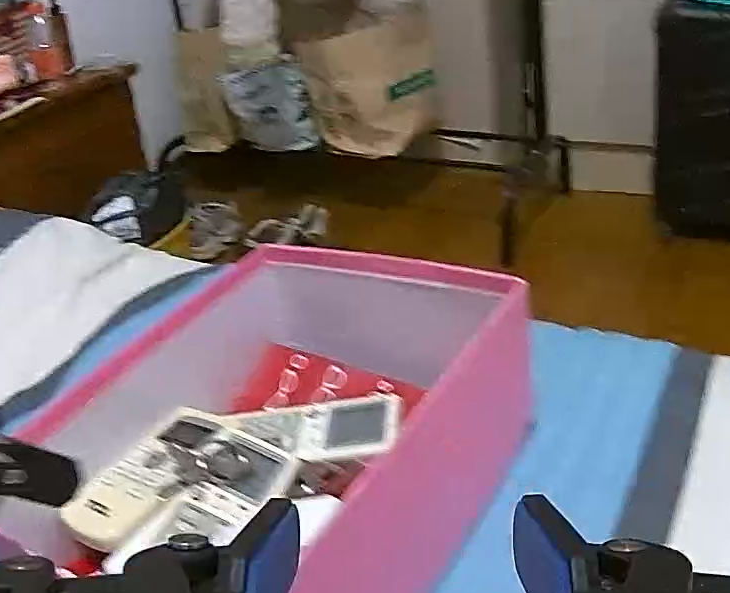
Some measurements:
The surface at [358, 300] and the surface at [317, 215] sit about 1.22 meters from each other.
Measured from the camera, the closer of the surface at [525, 52] and the surface at [60, 164] is the surface at [60, 164].
From the lens, the surface at [358, 300] is about 0.50 meters away.
Relative to the camera, the surface at [481, 124] sits at a depth of 1.88 meters.
Relative to the camera, the surface at [658, 57] sits at a depth of 1.37 meters.
The surface at [631, 139] appears at a camera distance of 1.68 meters.
From the lens, the surface at [317, 215] is about 1.70 meters away.
